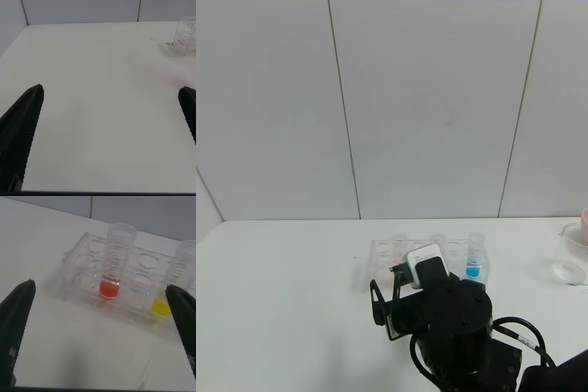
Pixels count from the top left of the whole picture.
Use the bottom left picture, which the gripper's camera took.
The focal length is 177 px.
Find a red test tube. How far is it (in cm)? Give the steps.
Position in the image: (111, 265)
Edges: (104, 258), (125, 264)
Size in pixels = sqrt((125 - 104)^2 + (264 - 258)^2) = 22 px
True size ≈ 2.7 cm
Depth = focal length * true size / size in pixels = 177 * 2.7 / 22 = 21.7 cm
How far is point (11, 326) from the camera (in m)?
0.09
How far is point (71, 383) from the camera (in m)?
0.20
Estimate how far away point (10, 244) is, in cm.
36.9
